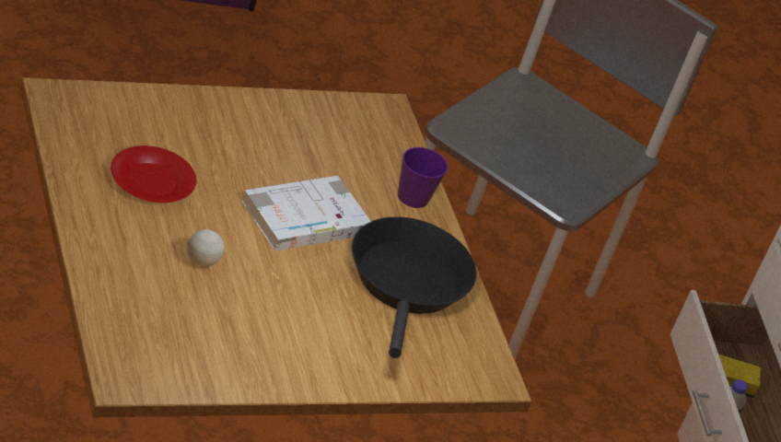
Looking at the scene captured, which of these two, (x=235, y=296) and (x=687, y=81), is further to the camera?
(x=687, y=81)

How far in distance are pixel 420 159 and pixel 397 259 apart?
0.803ft

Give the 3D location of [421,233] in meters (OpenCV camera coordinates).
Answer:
(0.058, 0.024, 4.196)

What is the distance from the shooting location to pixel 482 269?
5.514 metres

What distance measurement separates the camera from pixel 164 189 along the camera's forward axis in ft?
13.557

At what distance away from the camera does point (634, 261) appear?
569.8cm

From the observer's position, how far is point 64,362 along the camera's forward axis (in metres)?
4.895

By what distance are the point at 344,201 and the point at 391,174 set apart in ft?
0.591

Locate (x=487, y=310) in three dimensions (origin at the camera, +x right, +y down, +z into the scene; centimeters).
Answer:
(18.0, 16.7, 411.8)

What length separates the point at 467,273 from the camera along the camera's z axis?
4.138 meters

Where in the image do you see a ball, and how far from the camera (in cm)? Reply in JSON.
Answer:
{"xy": [205, 248], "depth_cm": 396.0}

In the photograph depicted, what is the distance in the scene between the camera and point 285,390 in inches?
150.39

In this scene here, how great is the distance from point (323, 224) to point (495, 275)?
56.28 inches

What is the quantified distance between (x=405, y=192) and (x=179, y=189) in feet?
1.458

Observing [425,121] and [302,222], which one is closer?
[302,222]

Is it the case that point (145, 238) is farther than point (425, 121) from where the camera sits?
No

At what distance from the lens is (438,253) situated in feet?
13.753

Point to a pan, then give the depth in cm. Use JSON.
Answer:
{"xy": [412, 268], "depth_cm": 414.7}

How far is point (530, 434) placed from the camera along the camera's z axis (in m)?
5.111
